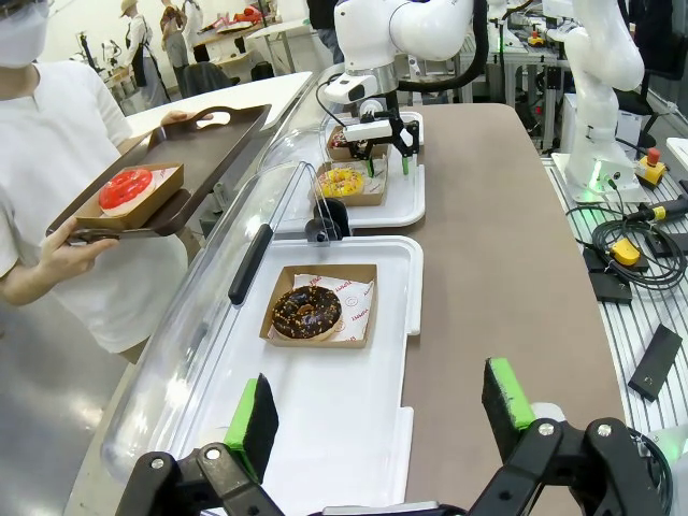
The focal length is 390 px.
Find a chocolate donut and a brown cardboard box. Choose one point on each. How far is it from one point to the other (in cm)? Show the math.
Chocolate donut: pixel (306, 314), depth ≈ 50.6 cm
Brown cardboard box: pixel (355, 273), depth ≈ 55.8 cm
Offset in the image plane ≈ 8.3 cm
Depth offset = 55.8 - 50.6 = 5.2 cm
Distance = √(offset in the image plane² + depth offset²) = √(8.3² + 5.2²) = 9.8 cm
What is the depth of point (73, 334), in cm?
191.8
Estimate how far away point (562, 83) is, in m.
2.092
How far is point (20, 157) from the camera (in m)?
0.462
